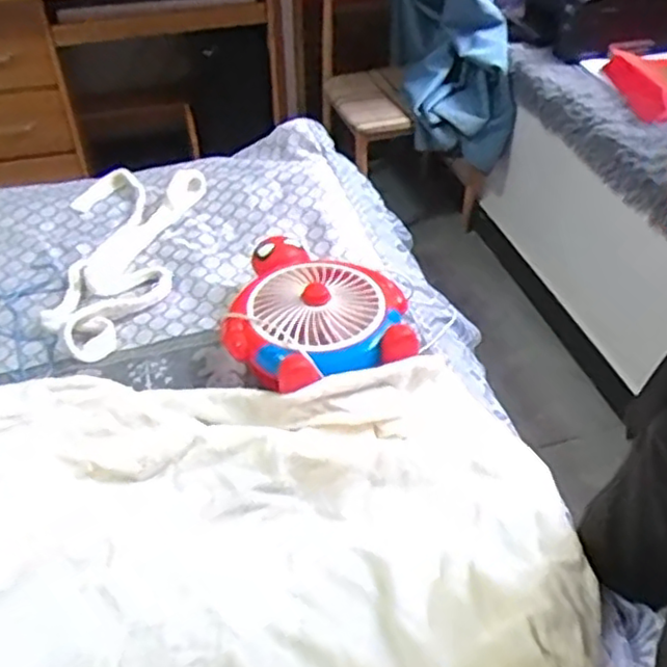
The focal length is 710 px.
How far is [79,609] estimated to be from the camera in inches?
29.18

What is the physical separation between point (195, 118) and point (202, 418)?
141.2 cm

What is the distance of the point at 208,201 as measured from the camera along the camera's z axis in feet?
4.49

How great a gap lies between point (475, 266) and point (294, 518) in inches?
54.76

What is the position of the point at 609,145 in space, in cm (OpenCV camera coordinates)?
(56.5, -38.4, 146.1)

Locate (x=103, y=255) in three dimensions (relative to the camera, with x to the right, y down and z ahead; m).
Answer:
(-0.390, -0.133, 1.207)

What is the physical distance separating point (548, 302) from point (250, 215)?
0.98 m

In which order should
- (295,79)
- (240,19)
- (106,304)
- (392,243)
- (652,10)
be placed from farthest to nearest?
(295,79), (240,19), (652,10), (392,243), (106,304)

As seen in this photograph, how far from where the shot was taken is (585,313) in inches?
77.48

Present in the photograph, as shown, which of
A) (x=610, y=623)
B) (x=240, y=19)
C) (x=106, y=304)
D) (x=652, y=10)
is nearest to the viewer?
(x=610, y=623)

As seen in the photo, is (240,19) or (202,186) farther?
(240,19)

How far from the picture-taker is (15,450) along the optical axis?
84.0cm

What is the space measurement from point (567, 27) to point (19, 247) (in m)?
1.36

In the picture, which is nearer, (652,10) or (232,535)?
(232,535)

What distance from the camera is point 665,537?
71.4 cm

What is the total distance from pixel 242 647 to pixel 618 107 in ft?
4.46

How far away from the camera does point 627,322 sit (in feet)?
6.22

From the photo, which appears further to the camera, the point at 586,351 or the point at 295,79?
the point at 295,79

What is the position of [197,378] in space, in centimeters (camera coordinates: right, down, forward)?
(-19.2, 6.4, 100.6)

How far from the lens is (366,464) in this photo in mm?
846

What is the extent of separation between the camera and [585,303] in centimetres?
196.5

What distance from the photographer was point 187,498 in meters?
0.83

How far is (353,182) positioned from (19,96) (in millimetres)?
1009
